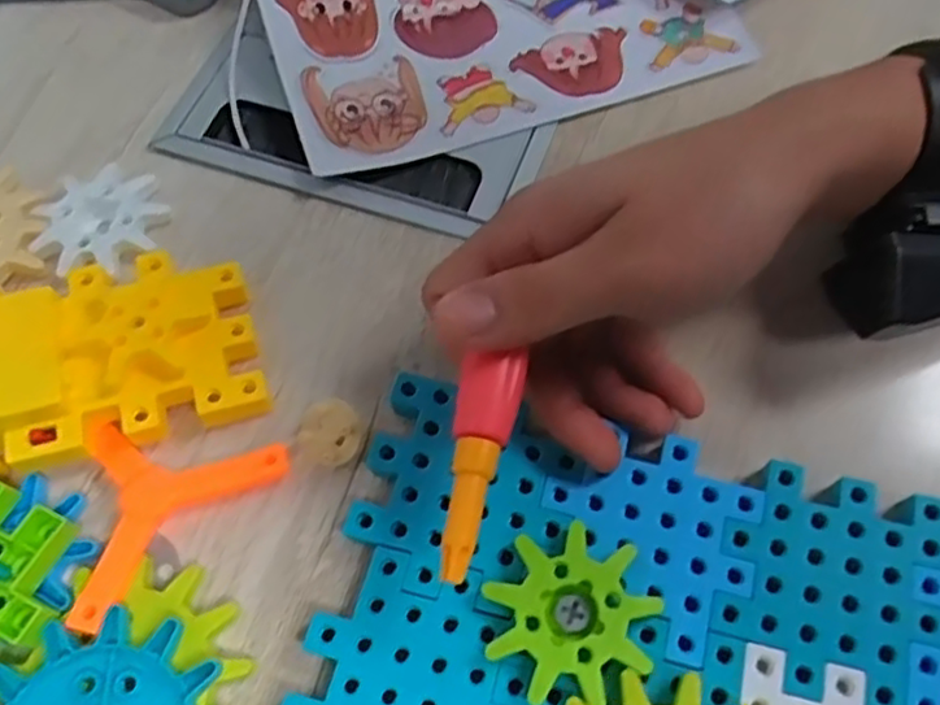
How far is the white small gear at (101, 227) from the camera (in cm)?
31.0
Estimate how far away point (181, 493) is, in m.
0.256
